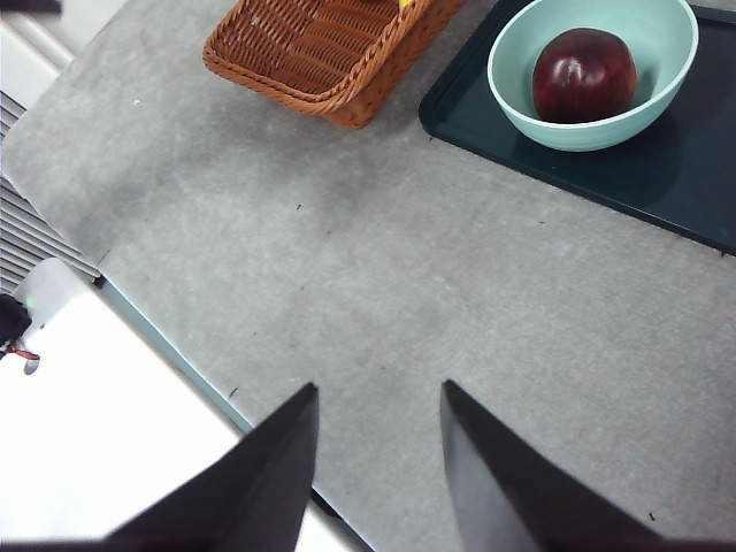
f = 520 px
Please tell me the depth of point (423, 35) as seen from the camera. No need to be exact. 44 cm
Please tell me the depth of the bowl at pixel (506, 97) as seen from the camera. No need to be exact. 35 cm
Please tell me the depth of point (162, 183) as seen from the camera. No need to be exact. 51 cm
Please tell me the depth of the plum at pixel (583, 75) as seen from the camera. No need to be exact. 32 cm
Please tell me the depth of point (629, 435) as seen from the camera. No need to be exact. 28 cm
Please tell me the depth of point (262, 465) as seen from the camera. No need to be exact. 8 cm
